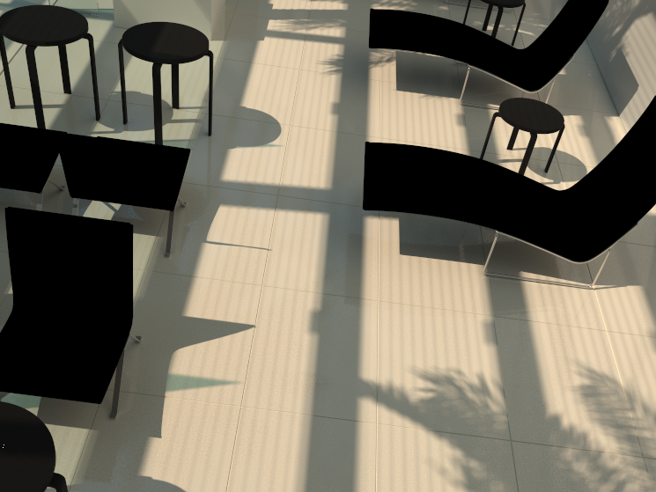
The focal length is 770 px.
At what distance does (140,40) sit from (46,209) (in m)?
1.57

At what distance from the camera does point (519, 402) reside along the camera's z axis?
4809mm

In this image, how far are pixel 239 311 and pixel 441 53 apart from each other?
12.4 feet

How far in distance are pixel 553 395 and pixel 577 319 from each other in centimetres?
84

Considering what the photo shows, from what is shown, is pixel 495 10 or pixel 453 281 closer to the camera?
pixel 453 281

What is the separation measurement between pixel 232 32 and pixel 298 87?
1300 mm

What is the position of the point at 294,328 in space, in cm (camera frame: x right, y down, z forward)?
(-22, 55, 509)

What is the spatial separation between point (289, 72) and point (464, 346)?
13.0ft

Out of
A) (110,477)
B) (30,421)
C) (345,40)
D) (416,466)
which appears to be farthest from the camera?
(345,40)

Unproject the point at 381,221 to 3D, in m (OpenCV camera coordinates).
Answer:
(0.42, -0.18, 6.21)

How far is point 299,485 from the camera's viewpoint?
4.08m

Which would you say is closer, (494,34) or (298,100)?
(298,100)

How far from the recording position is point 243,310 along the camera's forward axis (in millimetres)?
5170

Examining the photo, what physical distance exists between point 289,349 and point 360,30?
518cm

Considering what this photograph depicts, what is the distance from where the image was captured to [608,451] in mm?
4571

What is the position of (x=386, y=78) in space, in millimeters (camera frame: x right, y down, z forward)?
(583, -1658, 8212)

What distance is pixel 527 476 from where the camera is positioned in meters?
4.34

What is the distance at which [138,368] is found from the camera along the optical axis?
15.2 ft

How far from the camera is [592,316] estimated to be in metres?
5.60

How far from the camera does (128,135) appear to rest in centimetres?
673

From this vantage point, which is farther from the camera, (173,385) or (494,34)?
(494,34)

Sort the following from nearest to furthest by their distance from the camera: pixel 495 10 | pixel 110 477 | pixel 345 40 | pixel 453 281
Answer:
pixel 110 477 → pixel 453 281 → pixel 345 40 → pixel 495 10

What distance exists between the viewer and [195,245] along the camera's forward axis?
5.66 metres
